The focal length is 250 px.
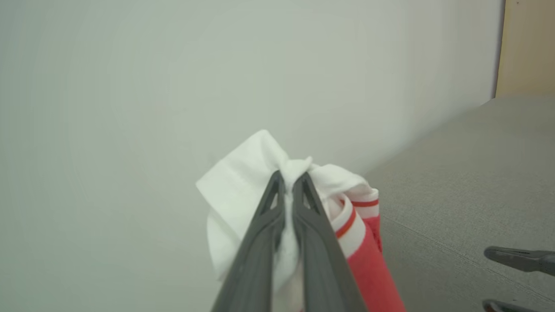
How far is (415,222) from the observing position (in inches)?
18.55

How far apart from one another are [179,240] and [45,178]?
10.80 inches

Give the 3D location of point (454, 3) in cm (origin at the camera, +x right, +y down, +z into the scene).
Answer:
(69.5, -60.3, 93.0)

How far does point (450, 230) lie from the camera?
0.427m

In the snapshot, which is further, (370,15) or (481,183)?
(370,15)

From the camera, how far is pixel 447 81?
103.1 cm

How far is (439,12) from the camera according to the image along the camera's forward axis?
890mm

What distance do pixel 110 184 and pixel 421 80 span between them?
41.26 inches

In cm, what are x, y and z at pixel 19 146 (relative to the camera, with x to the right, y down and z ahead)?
(-41.9, -1.5, 39.2)

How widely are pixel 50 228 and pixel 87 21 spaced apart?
0.365 m

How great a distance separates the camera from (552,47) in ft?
3.105

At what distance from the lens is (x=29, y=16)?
0.364 m

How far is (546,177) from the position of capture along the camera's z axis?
46.8 centimetres

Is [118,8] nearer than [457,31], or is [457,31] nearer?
[118,8]

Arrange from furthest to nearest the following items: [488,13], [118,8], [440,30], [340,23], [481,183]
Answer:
[488,13] → [440,30] → [340,23] → [481,183] → [118,8]

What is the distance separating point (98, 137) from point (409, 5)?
954 millimetres

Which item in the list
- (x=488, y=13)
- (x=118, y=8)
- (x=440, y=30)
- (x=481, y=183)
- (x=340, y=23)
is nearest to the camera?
(x=118, y=8)

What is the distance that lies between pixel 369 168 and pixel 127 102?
74.5 centimetres

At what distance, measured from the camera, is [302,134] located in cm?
68.3

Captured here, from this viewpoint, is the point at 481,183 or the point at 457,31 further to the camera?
the point at 457,31

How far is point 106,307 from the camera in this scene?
19.73 inches

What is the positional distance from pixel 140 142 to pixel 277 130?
1.026 feet

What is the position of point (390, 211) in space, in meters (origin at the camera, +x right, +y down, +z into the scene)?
(0.248, 0.121, 0.519)
